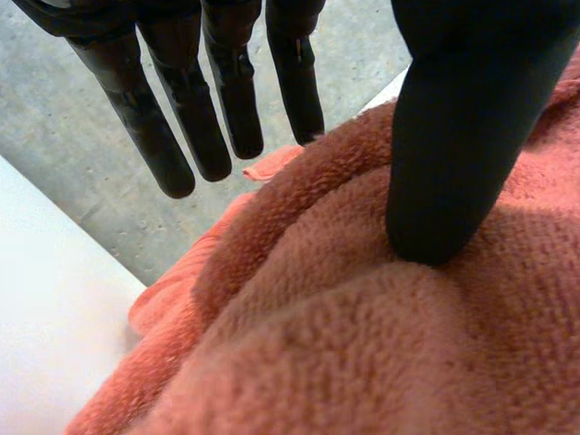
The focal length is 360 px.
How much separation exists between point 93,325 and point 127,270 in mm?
152

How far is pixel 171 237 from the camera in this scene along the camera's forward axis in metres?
0.475

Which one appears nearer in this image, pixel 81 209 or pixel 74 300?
pixel 74 300

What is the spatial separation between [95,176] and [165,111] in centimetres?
11.8

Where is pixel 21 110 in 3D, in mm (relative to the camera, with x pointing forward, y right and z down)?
(416, -310, -124)

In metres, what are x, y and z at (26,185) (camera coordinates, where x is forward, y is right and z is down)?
(0.399, -0.293, -0.035)

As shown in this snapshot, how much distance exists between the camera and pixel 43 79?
417 millimetres

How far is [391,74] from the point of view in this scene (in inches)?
20.54

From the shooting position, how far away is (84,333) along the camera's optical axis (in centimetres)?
28.0

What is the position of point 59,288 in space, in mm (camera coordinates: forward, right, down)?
(302, -194, 59)

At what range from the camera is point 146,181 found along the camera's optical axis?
0.459 m

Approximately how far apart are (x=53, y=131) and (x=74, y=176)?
5.6 cm

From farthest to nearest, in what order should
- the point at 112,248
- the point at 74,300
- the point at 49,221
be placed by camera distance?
the point at 112,248
the point at 49,221
the point at 74,300

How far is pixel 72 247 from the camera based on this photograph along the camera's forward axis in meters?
0.379

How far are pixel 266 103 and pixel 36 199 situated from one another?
29.4cm

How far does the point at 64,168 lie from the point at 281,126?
27.4 cm

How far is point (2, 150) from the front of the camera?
1.365 feet

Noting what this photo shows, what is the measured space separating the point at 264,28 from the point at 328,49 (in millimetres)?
90

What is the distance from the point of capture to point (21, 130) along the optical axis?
1.372ft

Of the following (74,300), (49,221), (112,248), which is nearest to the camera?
(74,300)

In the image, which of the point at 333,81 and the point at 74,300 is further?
the point at 333,81

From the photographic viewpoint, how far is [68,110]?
42.7 cm

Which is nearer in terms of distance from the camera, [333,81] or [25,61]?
[25,61]
